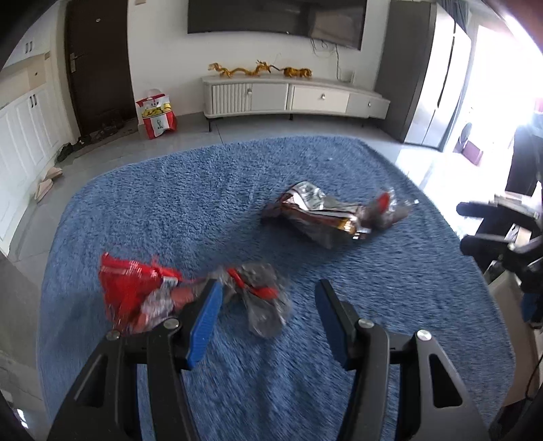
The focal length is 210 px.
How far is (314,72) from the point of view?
149.7 cm

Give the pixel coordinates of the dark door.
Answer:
(95,61)

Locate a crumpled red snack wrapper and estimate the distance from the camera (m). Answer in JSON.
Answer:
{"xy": [136, 292], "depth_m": 0.121}

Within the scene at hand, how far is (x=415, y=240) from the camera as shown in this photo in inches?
9.11

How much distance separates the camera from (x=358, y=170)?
1.058ft

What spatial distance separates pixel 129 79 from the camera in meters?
1.37

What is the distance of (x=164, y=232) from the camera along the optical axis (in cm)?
21.5

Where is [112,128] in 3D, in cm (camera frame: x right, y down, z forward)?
(-158.6, -102.4, 148.4)

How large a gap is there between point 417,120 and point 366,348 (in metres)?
2.35

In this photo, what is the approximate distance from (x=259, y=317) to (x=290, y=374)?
5.5cm

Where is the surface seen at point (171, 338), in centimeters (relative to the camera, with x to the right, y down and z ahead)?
(-3.8, 4.3, 6.7)

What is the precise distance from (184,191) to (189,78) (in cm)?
160.1

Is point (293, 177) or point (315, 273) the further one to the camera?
point (293, 177)

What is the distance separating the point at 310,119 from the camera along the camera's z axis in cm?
172.4

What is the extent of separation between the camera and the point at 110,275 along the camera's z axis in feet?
0.36

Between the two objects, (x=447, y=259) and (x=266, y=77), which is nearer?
(x=447, y=259)

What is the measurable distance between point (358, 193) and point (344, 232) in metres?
0.12

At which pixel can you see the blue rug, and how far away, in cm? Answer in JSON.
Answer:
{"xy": [204, 190], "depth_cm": 26.3}

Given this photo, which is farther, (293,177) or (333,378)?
(293,177)

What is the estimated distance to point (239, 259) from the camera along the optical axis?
202 mm

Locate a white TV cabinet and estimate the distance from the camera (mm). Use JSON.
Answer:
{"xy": [292, 98], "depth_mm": 1422}
